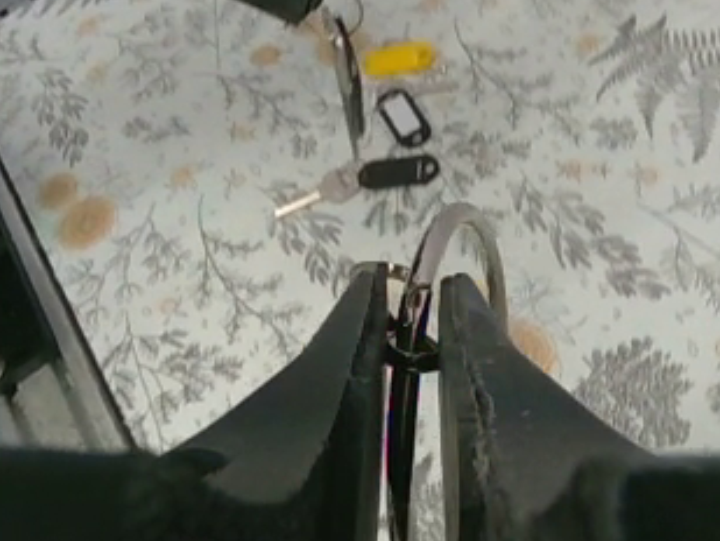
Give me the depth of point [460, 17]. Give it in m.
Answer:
0.584 m.
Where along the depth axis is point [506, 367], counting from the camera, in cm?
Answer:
10.3 cm.
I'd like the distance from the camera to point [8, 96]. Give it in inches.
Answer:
26.5 in.
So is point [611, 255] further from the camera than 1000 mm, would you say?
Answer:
No.
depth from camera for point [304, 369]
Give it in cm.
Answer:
10.4 cm.
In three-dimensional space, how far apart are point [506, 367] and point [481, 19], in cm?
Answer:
51.1 cm.
